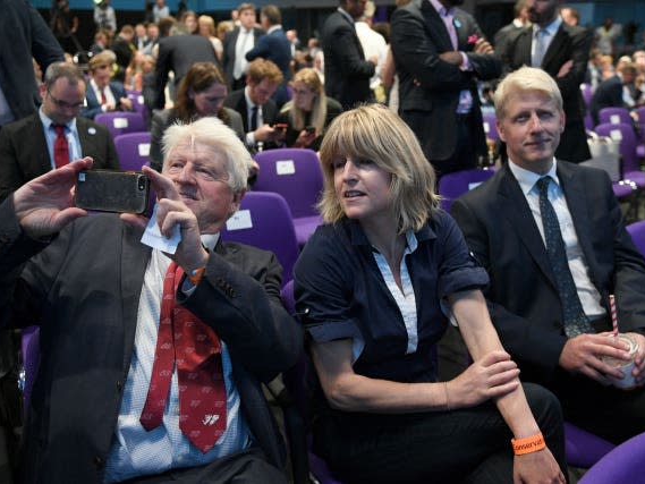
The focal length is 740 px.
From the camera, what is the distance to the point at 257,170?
382 cm

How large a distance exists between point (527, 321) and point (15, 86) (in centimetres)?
276

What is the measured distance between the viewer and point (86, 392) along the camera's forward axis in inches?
60.5

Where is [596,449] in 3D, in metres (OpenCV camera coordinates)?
(0.72, 0.54, 1.93)

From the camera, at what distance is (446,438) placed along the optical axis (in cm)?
166

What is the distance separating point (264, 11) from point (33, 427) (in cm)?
654

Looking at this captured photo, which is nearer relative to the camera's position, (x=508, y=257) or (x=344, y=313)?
(x=344, y=313)

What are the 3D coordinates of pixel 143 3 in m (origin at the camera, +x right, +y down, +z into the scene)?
(-3.56, -4.73, 14.66)

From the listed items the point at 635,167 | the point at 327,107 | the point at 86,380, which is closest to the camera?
the point at 86,380

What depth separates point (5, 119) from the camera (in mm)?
3675

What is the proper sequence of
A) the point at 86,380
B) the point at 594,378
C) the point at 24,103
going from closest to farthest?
the point at 86,380 < the point at 594,378 < the point at 24,103

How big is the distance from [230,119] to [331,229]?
236cm

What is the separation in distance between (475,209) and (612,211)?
47 cm

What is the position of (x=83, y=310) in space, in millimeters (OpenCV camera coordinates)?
(-523, 149, 1614)

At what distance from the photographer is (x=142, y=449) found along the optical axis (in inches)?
61.1

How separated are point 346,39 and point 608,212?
3190 millimetres

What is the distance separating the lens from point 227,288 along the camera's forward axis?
5.10 ft

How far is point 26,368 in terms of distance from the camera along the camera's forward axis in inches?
68.0

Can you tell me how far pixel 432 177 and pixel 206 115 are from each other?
2276mm

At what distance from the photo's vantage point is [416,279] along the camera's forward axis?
6.00ft

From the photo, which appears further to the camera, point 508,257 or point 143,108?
point 143,108

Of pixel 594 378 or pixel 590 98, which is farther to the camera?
pixel 590 98

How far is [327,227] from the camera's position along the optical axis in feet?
6.17
